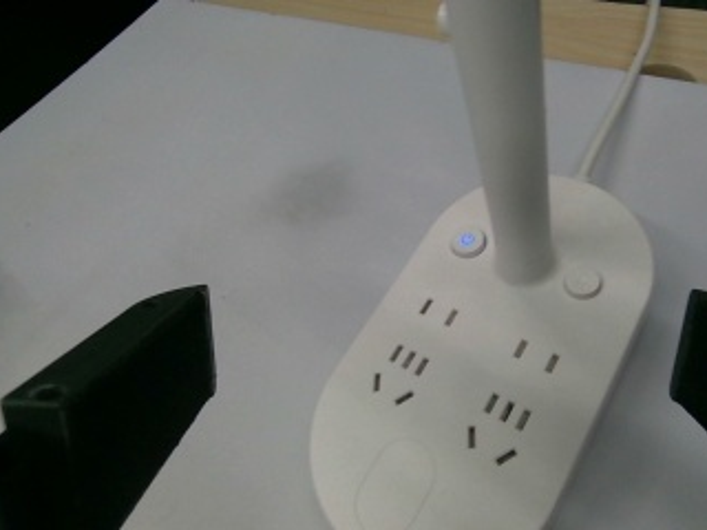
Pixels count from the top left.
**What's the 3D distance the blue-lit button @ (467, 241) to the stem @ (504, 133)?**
3.4 in

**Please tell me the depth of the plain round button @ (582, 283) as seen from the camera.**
7.2 in

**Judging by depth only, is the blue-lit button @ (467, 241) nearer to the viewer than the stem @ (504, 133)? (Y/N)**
N

